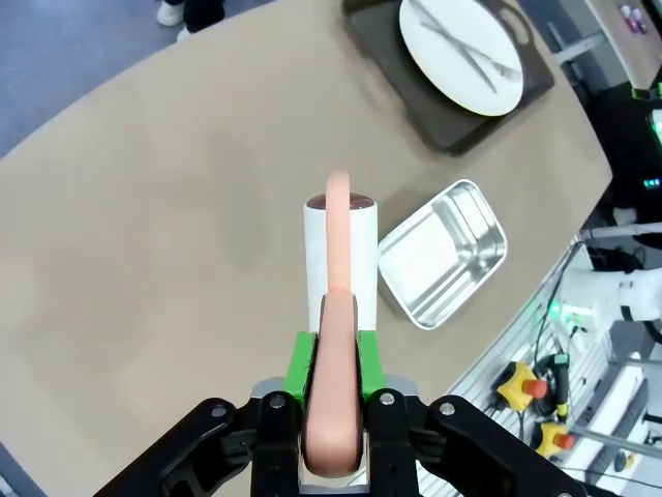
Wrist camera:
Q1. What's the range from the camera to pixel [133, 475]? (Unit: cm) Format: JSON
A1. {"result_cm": 7.9}

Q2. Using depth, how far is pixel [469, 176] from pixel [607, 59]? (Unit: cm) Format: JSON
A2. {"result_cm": 279.4}

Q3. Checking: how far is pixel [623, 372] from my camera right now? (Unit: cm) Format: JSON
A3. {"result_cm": 85.2}

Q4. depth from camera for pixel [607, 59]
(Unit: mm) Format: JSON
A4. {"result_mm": 2027}

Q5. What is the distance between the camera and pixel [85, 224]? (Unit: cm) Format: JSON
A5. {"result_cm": 35.9}

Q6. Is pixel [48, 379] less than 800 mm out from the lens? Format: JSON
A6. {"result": true}

